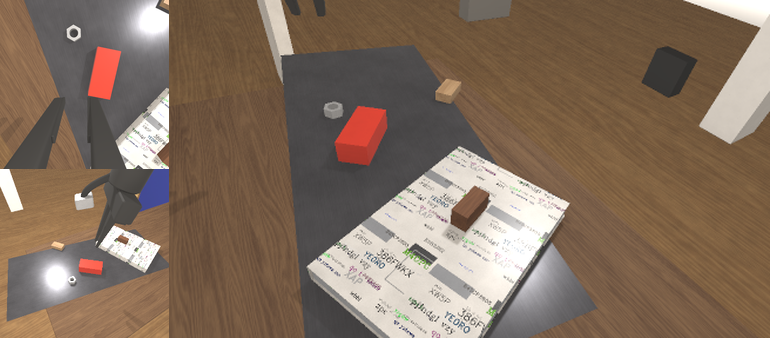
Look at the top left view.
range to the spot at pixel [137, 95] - 30.3 cm
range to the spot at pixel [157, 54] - 28.7 cm
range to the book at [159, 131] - 29.2 cm
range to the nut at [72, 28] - 27.0 cm
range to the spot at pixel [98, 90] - 26.9 cm
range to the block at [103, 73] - 26.3 cm
